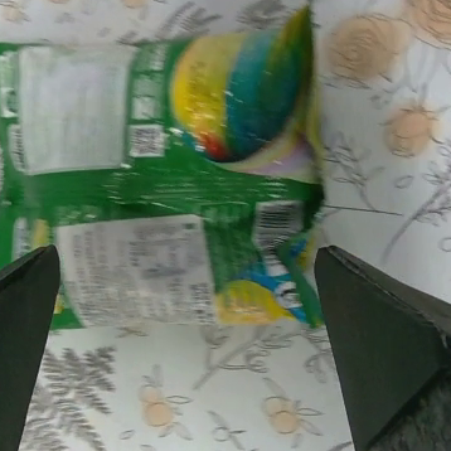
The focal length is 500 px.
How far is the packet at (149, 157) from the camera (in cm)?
20.1
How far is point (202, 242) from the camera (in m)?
0.197
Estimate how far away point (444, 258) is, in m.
0.197
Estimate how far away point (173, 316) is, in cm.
19.7
